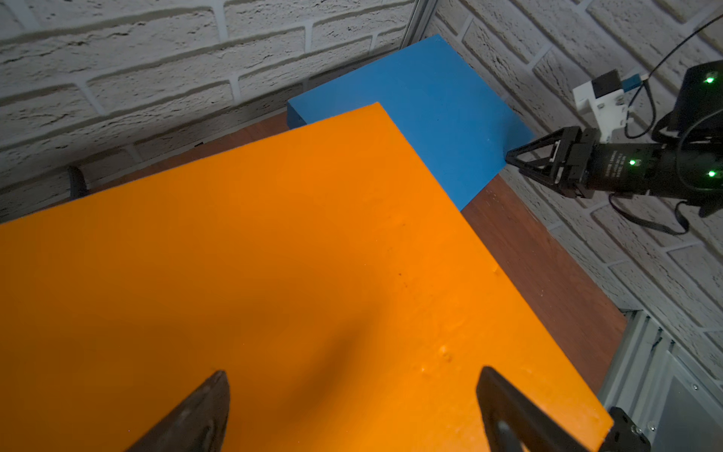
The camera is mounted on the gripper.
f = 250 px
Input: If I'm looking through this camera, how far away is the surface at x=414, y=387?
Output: 133 millimetres
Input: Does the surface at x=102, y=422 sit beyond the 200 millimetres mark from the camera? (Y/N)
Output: N
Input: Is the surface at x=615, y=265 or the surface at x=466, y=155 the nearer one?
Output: The surface at x=466, y=155
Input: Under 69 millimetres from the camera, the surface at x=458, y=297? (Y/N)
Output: N
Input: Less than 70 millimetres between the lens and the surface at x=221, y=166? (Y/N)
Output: N
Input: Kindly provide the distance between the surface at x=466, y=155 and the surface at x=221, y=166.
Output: 343 millimetres
